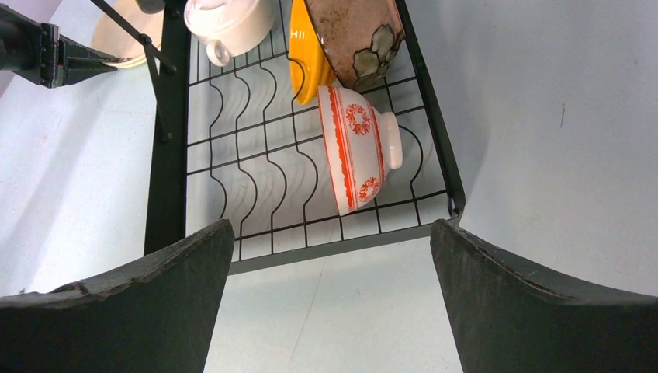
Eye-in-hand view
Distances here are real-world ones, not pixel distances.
The point at [68, 82] and the point at [98, 279] are 49.8 cm apart.
Behind the point at [400, 221], at a greater camera distance, sits the point at [431, 67], by 6.6 cm.
Between the point at [98, 279] and the point at [68, 82], the one lying at greater depth is the point at [68, 82].
The point at [611, 23] appears at a camera distance of 32.7 cm.
